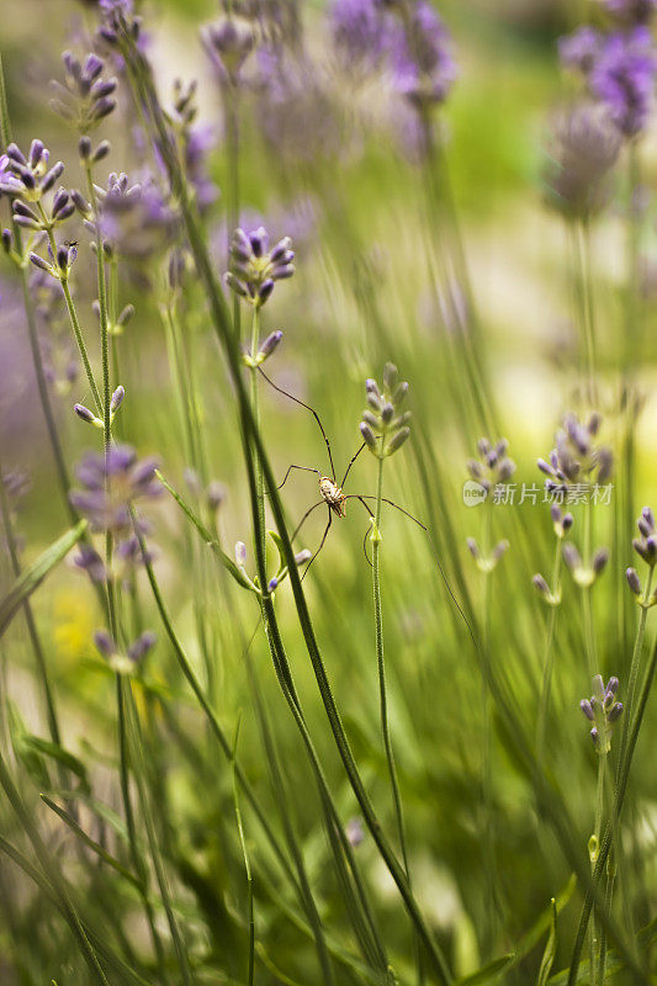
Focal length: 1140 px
Question: What's the real length of the purple bud cluster at (582, 160), longest dimension?
A: 1.8 centimetres B: 0.9 centimetres C: 3.9 centimetres D: 0.4 centimetres
Answer: C

Question: Length of the straight line joining the purple bud cluster at (582, 160) and the thin green stalk at (277, 504)?
A: 11.7 centimetres B: 20.9 centimetres
Answer: B

Question: Compare the harvestman spider with the purple bud cluster at (582, 160): which one is closer to the camera?
A: the harvestman spider B: the purple bud cluster
Answer: A

Question: open gripper how much for the purple bud cluster at (582, 160)?
A: 0.5 centimetres B: 2.2 centimetres C: 1.0 centimetres
Answer: B

